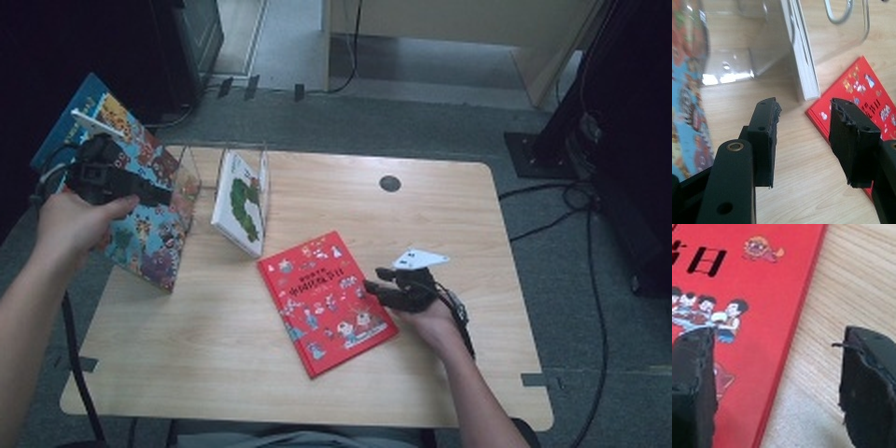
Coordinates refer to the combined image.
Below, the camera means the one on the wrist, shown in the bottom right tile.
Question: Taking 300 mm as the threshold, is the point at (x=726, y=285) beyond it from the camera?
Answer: No

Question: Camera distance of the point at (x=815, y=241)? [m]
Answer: It's about 0.159 m away.

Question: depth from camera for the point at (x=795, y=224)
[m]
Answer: 0.164 m.

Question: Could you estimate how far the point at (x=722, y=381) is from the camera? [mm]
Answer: Estimated at 123 mm.

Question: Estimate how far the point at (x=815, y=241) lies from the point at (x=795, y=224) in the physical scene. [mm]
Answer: About 12 mm, straight-line.

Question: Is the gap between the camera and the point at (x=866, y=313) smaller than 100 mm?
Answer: No

